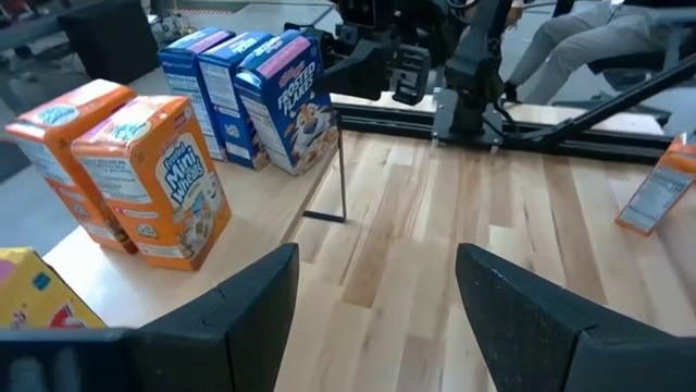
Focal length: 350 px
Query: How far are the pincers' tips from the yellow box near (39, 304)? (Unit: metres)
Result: 0.158 metres in a straight line.
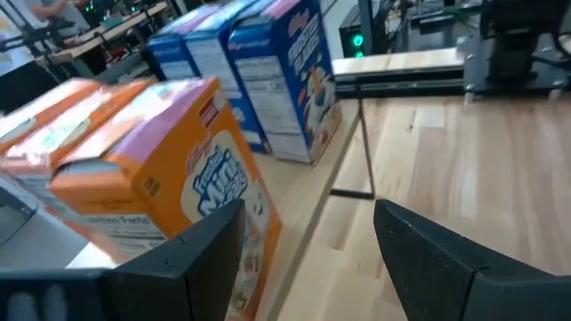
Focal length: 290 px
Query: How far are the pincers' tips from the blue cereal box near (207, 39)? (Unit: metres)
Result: 0.163 metres in a straight line.
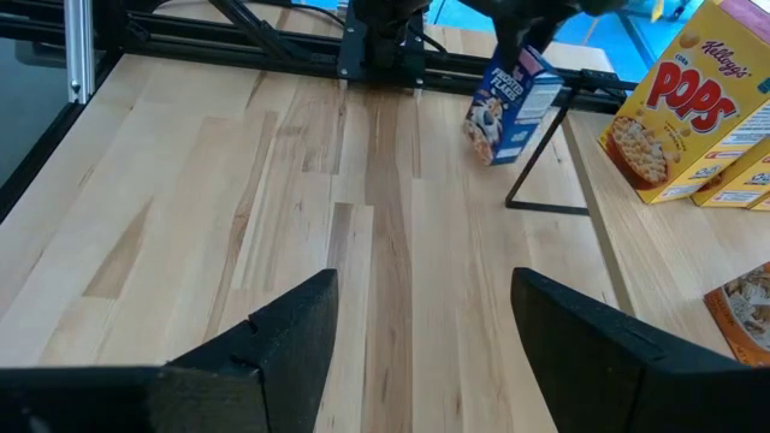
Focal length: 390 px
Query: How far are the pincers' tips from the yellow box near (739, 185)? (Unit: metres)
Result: 0.301 metres in a straight line.
